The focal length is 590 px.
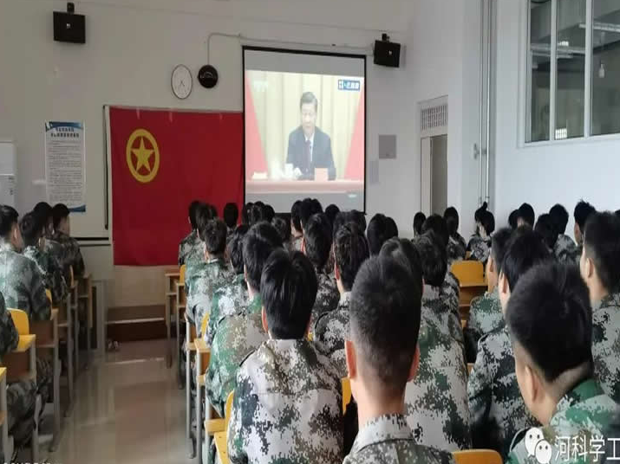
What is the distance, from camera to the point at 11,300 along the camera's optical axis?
3.54m

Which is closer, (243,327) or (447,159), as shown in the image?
(243,327)

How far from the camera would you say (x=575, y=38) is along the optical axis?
5.62 m

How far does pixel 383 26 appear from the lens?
736 centimetres

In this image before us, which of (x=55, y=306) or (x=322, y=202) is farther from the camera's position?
(x=322, y=202)

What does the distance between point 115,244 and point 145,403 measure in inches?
101

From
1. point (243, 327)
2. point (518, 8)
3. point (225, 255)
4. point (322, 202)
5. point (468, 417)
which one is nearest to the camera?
point (468, 417)

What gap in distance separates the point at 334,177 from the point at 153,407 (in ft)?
13.0

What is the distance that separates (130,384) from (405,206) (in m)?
4.27

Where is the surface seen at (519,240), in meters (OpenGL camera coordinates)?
(0.75, -0.03, -2.12)

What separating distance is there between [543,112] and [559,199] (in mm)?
955

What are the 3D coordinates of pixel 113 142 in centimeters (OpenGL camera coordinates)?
(-208, 95, -631)

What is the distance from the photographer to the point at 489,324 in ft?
9.24

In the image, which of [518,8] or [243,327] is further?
[518,8]

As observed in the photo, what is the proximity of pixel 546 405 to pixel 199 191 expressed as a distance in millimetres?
5856

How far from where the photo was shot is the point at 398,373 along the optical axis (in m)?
1.08

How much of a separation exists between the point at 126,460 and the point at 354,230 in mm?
1915

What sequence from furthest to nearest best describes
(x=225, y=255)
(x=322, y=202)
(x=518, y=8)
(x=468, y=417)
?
(x=322, y=202) → (x=518, y=8) → (x=225, y=255) → (x=468, y=417)

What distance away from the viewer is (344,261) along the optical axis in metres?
2.58

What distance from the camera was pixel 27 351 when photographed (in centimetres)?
317

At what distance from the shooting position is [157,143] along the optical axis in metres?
6.51

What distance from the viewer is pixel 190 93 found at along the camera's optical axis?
21.6 feet

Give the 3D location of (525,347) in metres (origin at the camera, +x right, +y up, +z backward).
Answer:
(0.44, -0.24, -1.20)
